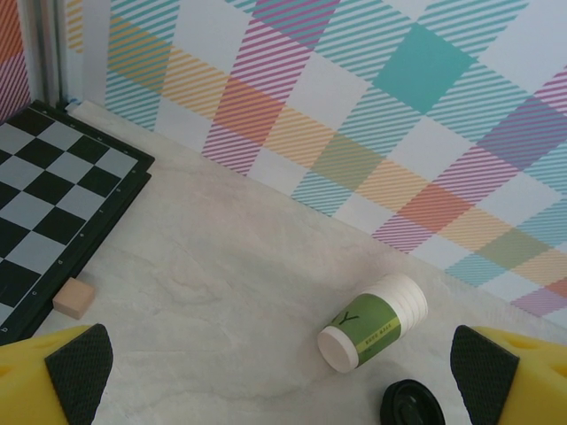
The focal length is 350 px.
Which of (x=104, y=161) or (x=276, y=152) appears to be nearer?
(x=104, y=161)

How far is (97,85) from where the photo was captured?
550mm

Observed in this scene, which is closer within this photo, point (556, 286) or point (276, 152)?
point (276, 152)

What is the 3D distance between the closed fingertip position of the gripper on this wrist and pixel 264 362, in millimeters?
391

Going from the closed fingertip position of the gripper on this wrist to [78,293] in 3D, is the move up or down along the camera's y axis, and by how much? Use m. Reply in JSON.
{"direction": "down", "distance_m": 0.052}

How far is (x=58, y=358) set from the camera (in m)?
0.074

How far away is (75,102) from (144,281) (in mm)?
346

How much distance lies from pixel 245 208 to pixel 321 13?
30.5 cm

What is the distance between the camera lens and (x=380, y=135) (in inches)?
20.19

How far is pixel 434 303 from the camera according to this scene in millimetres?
640

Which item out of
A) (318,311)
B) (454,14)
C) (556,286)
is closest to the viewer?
(454,14)

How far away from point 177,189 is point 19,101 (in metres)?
0.264

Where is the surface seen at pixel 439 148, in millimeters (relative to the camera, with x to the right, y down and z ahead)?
(236, -96, 506)

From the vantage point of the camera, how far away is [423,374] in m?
0.541

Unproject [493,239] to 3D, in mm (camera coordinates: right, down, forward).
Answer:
(382, 46, 615)

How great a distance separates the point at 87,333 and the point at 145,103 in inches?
21.32

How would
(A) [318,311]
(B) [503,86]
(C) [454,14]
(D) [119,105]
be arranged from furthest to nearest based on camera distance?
(D) [119,105]
(A) [318,311]
(B) [503,86]
(C) [454,14]

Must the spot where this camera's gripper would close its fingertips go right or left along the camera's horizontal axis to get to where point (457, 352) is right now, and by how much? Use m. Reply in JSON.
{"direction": "right", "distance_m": 0.047}

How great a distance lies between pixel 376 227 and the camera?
2.139 ft

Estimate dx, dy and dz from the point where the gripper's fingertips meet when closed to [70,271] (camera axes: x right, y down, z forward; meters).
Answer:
(-0.232, 0.029, 0.290)

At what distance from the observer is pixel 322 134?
53.1 centimetres

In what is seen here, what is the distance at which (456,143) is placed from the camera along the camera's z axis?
0.496m

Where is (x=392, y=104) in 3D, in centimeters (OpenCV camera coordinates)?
(15.7, -14.9, 47.5)

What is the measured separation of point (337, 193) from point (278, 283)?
7.63 inches

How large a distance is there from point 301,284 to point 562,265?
48.8 centimetres

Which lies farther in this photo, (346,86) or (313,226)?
(313,226)

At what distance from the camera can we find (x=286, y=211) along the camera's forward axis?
618mm
